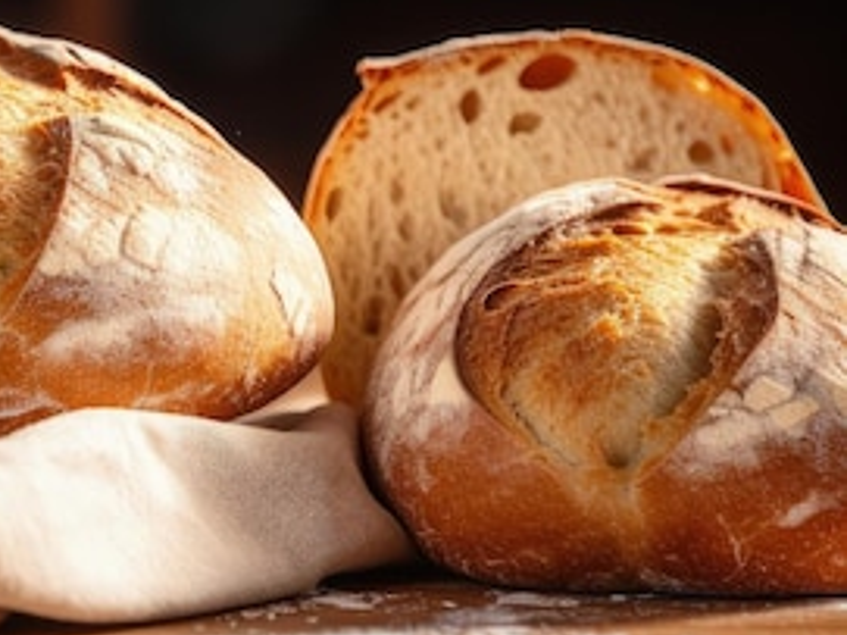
(1) How far is the sliced bread half from where the picture was taken? In centimeters, please. Round it.
Solution: about 116 cm
